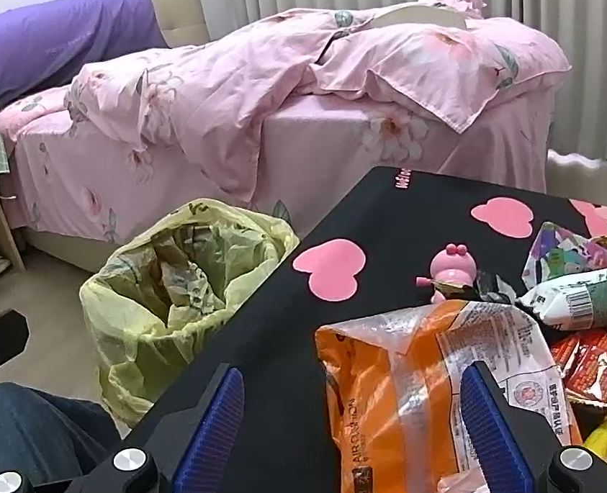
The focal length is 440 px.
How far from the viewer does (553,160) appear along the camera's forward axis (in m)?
1.94

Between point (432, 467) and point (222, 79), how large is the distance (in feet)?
2.25

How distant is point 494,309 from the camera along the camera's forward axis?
0.766ft

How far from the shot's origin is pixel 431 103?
0.53m

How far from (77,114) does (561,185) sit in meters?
1.85

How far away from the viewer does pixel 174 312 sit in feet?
1.53

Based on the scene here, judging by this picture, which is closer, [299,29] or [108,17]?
[299,29]

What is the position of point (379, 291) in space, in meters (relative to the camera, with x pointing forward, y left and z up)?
(0.363, -0.063, -0.037)

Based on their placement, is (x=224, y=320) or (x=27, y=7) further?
(x=27, y=7)

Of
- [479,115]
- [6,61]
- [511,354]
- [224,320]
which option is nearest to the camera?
[511,354]

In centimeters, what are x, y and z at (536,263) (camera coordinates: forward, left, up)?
(33.4, -19.3, -1.3)

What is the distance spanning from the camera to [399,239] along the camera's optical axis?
16.84 inches

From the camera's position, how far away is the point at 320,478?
0.22m

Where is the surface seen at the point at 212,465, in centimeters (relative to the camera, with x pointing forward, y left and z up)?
(9.0, 2.1, -4.8)

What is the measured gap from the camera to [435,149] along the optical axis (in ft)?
1.94

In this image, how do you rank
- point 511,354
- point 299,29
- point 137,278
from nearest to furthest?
point 511,354, point 137,278, point 299,29

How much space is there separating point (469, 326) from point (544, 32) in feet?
7.16

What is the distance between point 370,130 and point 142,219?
659mm

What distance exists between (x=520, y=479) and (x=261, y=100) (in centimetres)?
71.2

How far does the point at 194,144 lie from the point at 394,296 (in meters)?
0.50

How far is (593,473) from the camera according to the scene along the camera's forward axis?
0.06 m

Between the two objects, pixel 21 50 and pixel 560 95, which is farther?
pixel 560 95

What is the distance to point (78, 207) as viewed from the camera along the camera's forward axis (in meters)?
1.24
